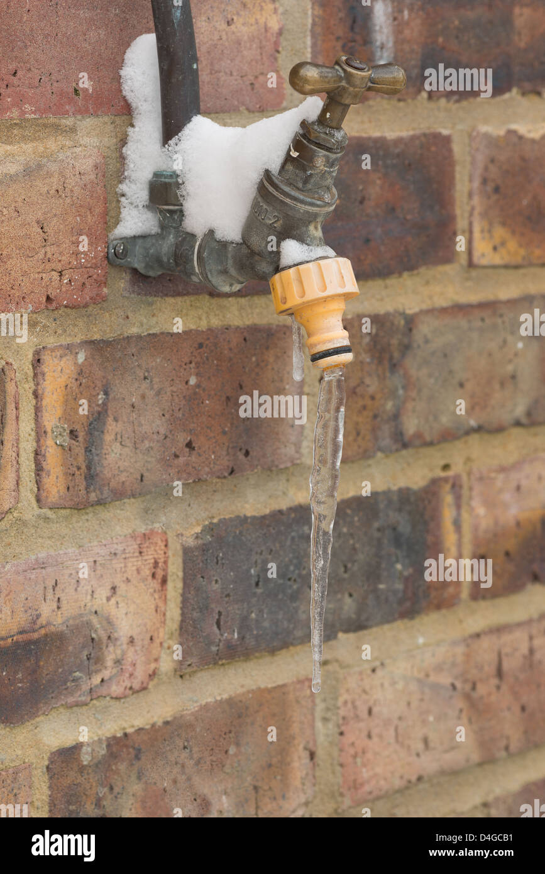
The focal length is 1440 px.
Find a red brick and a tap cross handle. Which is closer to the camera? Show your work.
Red brick: at (284, 598), depth ≈ 80.6 cm
Tap cross handle: at (345, 84), depth ≈ 62.1 cm
Comparison: 62.1 < 80.6
Closer to the camera: tap cross handle
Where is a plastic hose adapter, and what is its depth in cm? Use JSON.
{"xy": [318, 306], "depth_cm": 65.5}
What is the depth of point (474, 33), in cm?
82.7
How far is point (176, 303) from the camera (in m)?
0.74
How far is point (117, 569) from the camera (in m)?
0.74
